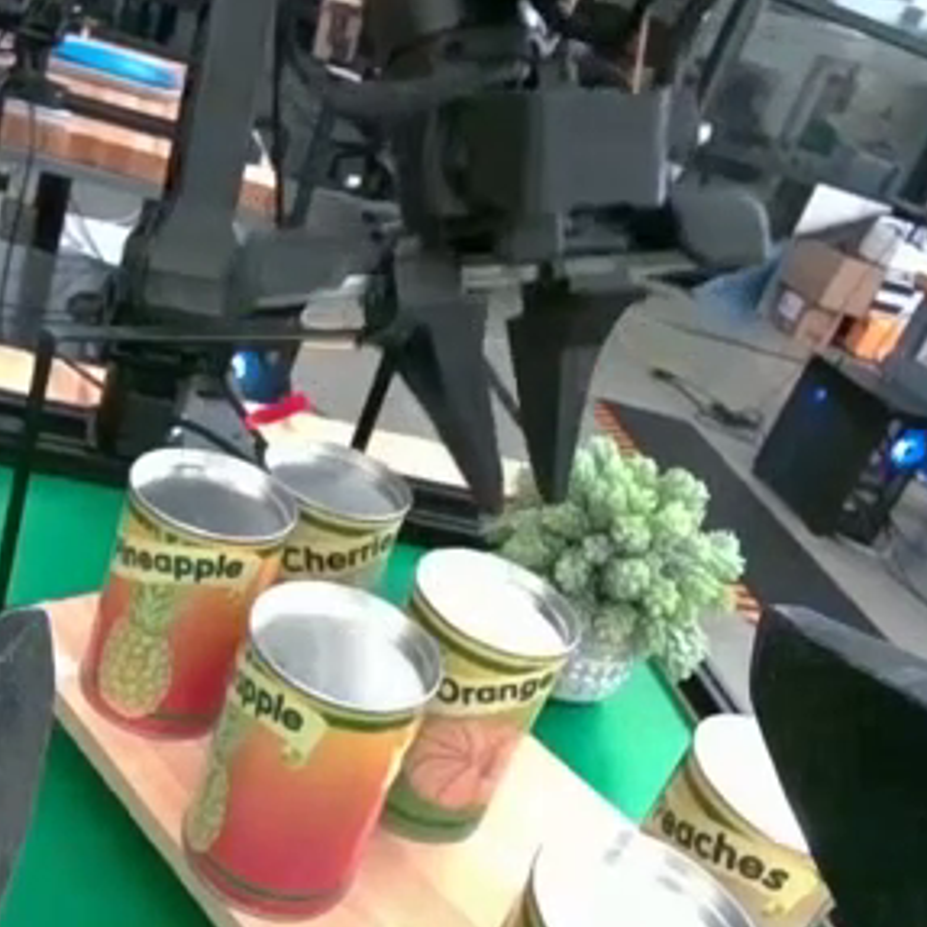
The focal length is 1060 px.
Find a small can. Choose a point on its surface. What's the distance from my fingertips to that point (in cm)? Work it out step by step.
Where the fingertips would meet: pixel (431, 671), depth: about 10.9 cm
Small can: pixel (340, 670), depth: about 34.1 cm
Forward = object depth - fingertip depth = 34.1 - 10.9 = 23.2 cm
Right of the fingertips: about -0.7 cm
Down from the fingertips: about 3.9 cm
Distance = sqrt(forward^2 + right^2 + down^2) = sqrt(23.2^2 + (-0.7)^2 + 3.9^2) = 23.5 cm
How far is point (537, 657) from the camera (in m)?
0.391
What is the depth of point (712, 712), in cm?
65.2
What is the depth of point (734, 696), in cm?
66.6
